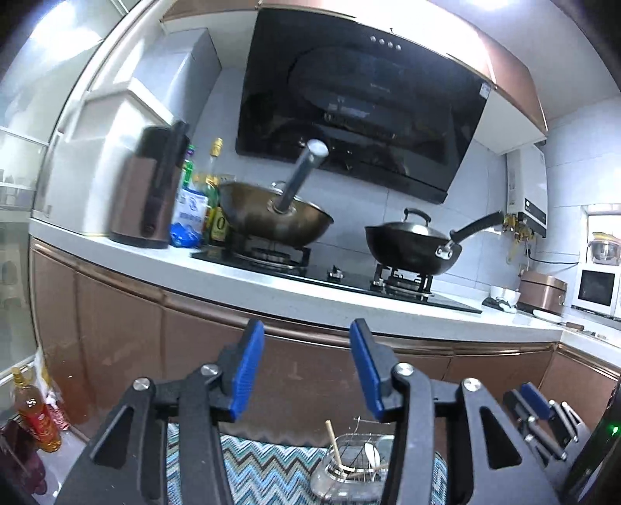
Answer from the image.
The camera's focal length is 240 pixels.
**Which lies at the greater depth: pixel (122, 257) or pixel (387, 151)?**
Pixel (387, 151)

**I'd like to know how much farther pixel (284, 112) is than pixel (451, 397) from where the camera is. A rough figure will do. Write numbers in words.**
Sixty-six centimetres

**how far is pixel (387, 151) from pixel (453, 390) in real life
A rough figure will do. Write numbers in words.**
Ninety centimetres

